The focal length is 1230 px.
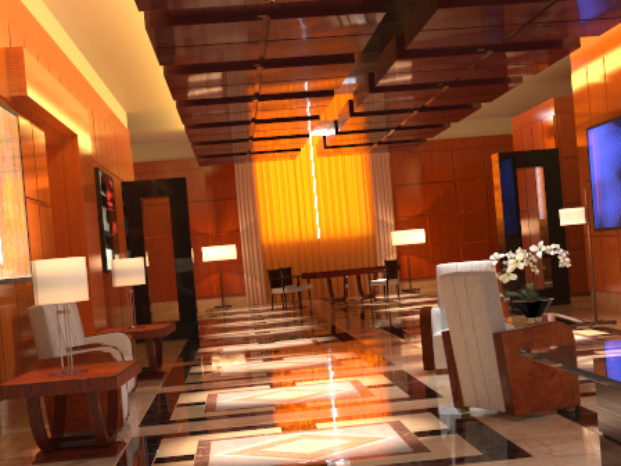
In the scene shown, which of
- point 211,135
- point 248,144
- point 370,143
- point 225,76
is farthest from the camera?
point 370,143

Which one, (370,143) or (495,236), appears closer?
(370,143)

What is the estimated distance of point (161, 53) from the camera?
12425mm

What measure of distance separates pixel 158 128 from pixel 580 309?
12.5 meters

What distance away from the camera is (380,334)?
1628cm

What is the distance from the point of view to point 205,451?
7619mm

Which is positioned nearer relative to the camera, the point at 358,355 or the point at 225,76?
the point at 358,355

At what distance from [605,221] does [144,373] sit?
6.99m

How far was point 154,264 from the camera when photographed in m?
30.6

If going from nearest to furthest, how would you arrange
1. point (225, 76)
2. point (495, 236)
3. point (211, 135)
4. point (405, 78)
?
point (225, 76) < point (405, 78) < point (211, 135) < point (495, 236)

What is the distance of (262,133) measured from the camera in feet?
70.1

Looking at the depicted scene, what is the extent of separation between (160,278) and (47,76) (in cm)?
1861

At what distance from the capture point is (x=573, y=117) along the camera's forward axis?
70.5ft

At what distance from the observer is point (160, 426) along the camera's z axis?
8996mm

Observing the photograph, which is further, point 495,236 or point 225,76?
point 495,236

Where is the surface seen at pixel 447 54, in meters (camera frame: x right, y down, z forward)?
(1.57, -2.04, 14.13)

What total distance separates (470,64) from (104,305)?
17.8ft

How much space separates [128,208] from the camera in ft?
62.5

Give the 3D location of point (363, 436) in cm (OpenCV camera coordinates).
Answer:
(34, 127, 765)

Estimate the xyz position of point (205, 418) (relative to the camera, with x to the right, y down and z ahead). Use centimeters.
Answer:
(-78, 139, 924)

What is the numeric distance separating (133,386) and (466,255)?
20.5 metres

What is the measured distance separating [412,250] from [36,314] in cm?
2252

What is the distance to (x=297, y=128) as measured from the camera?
20908mm
